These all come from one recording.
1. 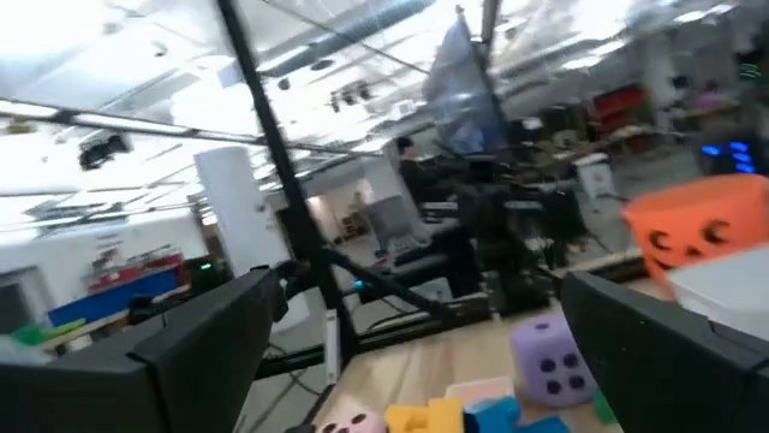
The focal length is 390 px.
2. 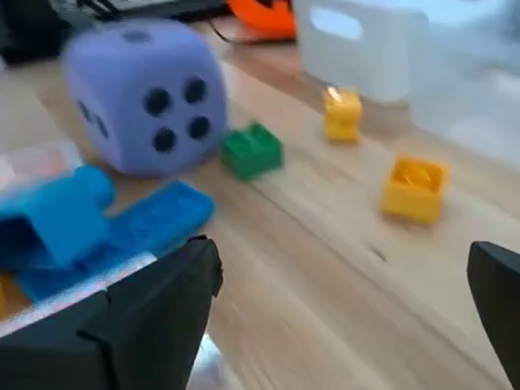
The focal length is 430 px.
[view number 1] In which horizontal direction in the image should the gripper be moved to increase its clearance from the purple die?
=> left
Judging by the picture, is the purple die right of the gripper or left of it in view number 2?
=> left
